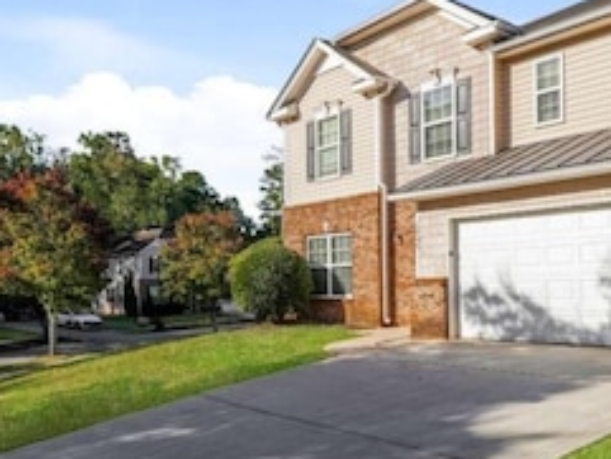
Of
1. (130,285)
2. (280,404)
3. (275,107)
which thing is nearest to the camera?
(280,404)

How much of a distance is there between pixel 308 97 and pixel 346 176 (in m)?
2.72

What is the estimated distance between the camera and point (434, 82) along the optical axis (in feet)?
54.1

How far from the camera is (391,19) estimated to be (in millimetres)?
17547

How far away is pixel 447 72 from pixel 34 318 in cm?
3838

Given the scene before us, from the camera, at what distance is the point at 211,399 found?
10019 mm

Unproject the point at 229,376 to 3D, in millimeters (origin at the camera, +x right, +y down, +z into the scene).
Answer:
(-1150, 2332, 11590)

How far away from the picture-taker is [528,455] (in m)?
6.13

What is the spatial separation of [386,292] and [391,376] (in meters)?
6.57

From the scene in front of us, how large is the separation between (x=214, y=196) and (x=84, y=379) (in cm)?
6243

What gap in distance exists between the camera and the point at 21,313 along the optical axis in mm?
47689

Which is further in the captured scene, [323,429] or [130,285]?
[130,285]

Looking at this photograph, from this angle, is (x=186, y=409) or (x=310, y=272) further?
(x=310, y=272)

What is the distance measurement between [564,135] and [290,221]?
27.4 ft

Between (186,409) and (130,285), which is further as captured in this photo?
(130,285)

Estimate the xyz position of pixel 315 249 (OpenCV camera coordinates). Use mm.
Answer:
(339, 558, 19154)

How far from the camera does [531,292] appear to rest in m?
12.6

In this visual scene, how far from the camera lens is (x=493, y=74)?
15236 mm

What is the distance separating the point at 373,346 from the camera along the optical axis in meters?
13.6

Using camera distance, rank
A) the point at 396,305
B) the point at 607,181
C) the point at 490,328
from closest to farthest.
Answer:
the point at 607,181 < the point at 490,328 < the point at 396,305

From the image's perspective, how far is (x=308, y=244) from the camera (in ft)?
63.7

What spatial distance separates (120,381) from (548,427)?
7.84 metres

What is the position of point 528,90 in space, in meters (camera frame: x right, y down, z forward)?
(4.64, -2.86, 14.82)
